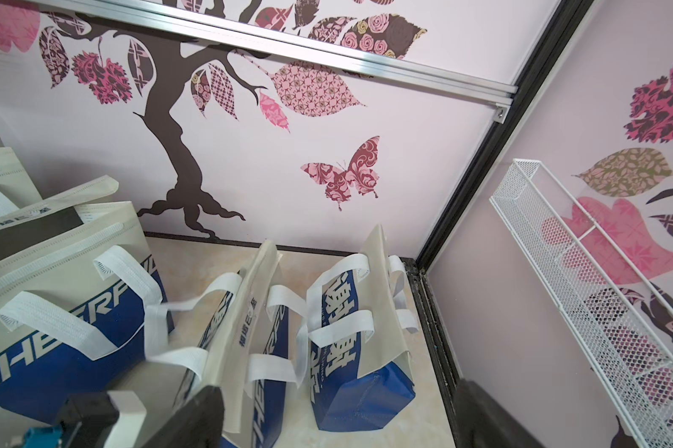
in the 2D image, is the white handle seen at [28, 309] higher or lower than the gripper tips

Higher

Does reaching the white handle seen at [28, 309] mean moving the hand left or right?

Left

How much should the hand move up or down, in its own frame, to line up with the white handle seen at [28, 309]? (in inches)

3.9 in down

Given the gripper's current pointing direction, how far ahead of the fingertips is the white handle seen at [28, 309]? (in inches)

6.3 in

